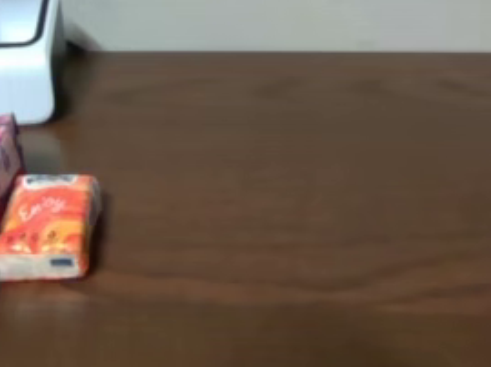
estimated depth of the orange bar wrapper:
34.4 cm.
the orange bar wrapper aperture needed:
5.1 cm.
